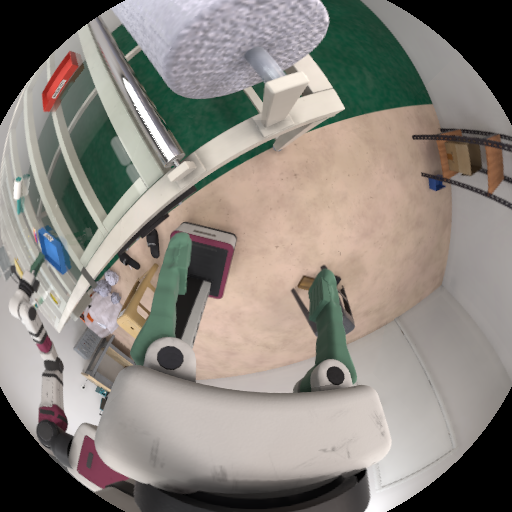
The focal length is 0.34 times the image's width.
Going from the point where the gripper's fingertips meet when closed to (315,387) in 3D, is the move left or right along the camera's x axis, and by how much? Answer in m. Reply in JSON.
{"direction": "right", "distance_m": 0.024}

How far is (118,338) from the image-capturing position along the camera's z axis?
1981 mm

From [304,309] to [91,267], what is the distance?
4.003 ft

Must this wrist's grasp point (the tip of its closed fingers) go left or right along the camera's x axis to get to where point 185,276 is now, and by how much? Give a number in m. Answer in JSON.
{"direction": "left", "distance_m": 0.040}

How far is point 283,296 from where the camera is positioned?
1421 millimetres

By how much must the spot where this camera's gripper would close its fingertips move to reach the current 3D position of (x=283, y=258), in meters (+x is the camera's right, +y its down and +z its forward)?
(0.200, 0.010, 1.109)

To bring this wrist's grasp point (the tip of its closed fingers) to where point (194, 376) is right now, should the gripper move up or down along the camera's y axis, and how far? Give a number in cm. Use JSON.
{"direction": "down", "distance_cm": 3.0}

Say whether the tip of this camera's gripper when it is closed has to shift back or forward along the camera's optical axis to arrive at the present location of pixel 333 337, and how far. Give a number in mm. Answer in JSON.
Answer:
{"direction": "back", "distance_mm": 58}

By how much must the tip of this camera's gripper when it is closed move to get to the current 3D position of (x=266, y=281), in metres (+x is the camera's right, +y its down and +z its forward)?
(0.083, 0.191, 1.209)

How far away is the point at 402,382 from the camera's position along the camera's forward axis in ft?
3.37

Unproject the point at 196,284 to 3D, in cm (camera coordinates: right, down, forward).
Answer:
(-35.2, 16.9, 97.4)

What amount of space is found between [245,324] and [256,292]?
1.429 ft

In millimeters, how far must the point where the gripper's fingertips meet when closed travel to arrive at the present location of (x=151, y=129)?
266

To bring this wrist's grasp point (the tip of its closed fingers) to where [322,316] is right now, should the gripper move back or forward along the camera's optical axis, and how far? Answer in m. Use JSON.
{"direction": "back", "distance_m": 0.034}

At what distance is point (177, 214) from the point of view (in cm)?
108.1

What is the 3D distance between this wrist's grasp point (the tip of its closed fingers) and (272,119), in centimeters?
20.7

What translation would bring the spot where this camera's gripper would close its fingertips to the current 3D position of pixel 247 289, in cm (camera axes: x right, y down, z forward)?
(-6.8, 26.3, 124.8)

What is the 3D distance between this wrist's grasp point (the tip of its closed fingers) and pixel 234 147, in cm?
22.2

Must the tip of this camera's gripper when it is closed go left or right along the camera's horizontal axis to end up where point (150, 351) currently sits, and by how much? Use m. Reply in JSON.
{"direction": "left", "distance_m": 0.035}

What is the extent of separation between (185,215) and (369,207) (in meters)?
1.31
